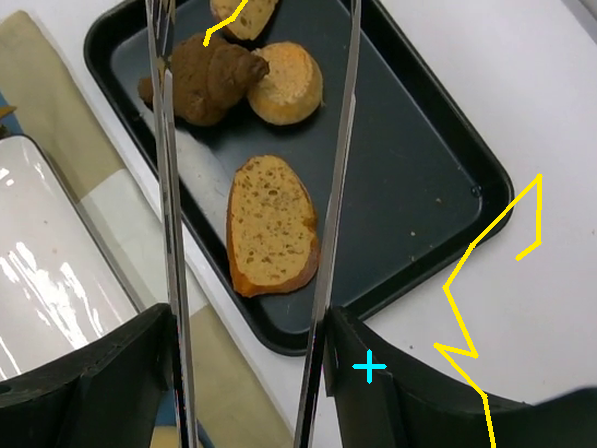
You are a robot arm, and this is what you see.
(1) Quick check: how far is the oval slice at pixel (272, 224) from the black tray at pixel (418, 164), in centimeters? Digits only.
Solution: 14.1
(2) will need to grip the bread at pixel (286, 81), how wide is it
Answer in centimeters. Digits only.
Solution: 5.5
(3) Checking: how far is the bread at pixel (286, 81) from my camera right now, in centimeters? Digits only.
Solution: 33.9
